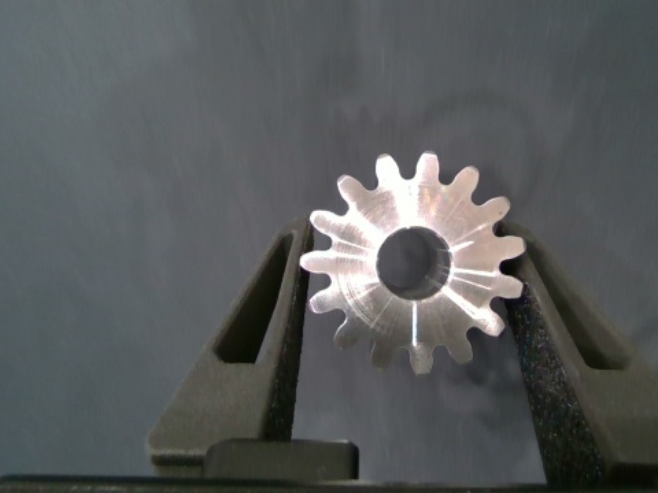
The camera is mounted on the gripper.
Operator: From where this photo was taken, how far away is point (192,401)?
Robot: 72 millimeters
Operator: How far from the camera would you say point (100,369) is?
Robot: 210 millimeters
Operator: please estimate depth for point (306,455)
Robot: 62 millimeters
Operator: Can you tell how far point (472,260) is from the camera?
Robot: 95 millimeters
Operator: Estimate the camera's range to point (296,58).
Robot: 182 millimeters
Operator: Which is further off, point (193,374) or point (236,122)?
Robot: Point (236,122)
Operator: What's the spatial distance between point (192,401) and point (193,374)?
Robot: 5 millimeters
